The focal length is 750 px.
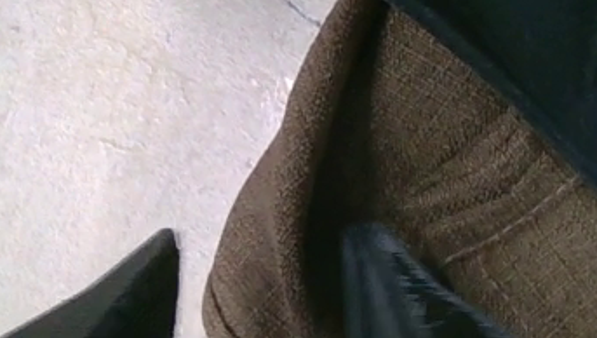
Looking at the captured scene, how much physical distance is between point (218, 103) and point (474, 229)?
0.076 m

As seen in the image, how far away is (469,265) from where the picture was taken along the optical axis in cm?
16.6

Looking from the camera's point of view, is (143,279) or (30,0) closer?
(143,279)

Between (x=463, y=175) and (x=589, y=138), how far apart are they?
1.33 inches

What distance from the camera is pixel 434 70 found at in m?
0.155

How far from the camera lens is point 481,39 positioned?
12.0 cm

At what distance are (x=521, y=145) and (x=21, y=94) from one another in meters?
0.150

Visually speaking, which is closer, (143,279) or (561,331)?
(143,279)

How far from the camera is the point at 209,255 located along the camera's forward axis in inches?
8.13

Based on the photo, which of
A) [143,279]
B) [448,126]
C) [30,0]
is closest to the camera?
[143,279]

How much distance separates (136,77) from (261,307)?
7.8 cm

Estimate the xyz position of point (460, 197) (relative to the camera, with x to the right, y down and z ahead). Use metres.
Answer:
(0.035, 0.006, 0.160)

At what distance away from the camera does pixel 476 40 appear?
0.119m

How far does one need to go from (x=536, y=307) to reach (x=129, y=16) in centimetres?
12.9

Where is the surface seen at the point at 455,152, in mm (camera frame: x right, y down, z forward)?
(34, -4, 160)

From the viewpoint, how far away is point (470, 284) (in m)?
0.167

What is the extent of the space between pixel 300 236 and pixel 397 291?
46 millimetres

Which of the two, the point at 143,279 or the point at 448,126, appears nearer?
the point at 143,279

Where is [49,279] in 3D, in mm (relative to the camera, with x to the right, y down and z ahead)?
(-76, 33, 232)

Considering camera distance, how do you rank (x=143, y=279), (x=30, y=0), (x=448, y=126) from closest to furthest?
(x=143, y=279) → (x=448, y=126) → (x=30, y=0)

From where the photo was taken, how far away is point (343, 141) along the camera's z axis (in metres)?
0.167

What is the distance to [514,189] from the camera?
0.509ft

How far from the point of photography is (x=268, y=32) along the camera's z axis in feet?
0.621
